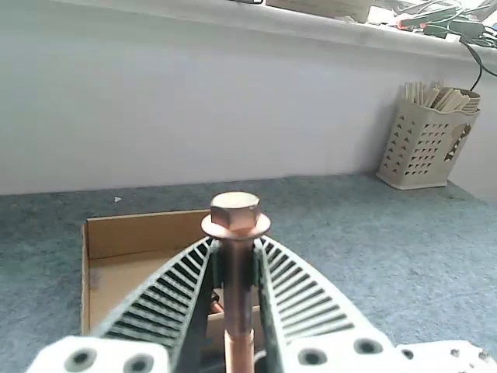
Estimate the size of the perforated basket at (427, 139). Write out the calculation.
Real span ~ 15.2 cm
Edges: (413, 188), (438, 111)
Apparent span = sqrt((438 - 413)**2 + (188 - 111)**2) = 81 px
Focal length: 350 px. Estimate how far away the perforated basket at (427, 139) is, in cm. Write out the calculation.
Depth = focal length * real span / apparent span = 350 * 15.2 / 81 = 65.7 cm
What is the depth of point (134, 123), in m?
0.47
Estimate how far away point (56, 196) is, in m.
0.47
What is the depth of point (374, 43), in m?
0.53
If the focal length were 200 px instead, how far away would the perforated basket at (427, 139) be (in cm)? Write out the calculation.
Depth = focal length * real span / apparent span = 200 * 15.2 / 81 = 37.5 cm
